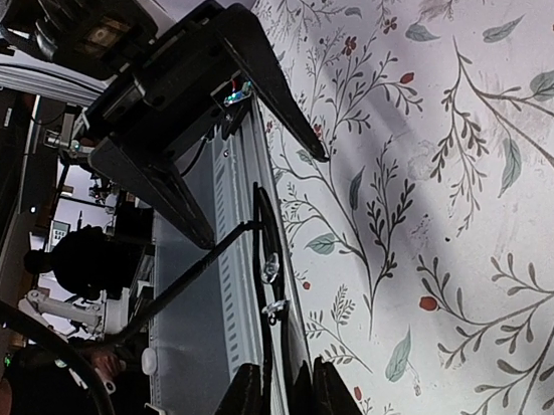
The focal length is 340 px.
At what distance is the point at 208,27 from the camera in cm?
15.5

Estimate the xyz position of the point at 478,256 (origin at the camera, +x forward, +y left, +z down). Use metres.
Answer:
(0.133, -0.089, 0.022)

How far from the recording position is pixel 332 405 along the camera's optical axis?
6.9 cm

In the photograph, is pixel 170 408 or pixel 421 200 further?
pixel 170 408

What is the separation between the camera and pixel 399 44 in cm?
20.1

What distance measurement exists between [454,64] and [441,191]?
72 mm

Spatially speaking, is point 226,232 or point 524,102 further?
point 226,232

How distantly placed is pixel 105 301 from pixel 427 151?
39.70 inches

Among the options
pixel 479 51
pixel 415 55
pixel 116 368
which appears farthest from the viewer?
pixel 116 368

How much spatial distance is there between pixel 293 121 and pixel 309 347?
15.2 centimetres

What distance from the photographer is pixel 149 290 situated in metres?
0.712

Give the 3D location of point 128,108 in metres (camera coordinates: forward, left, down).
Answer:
(0.174, 0.083, -0.055)

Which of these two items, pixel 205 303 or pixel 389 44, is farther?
pixel 205 303

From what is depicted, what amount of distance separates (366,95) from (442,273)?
0.439 feet

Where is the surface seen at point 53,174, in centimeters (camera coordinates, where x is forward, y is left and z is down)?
(93.6, 71.3, -10.3)

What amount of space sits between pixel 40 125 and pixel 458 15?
957 millimetres

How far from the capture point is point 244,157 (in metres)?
0.391

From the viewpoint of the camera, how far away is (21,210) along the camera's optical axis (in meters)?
0.807

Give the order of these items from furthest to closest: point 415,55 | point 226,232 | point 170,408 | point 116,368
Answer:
1. point 116,368
2. point 170,408
3. point 226,232
4. point 415,55

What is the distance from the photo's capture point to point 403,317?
16.2 cm

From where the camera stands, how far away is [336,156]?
0.793 feet

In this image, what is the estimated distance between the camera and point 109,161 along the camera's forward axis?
159 mm

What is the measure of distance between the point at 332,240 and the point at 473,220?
103 millimetres
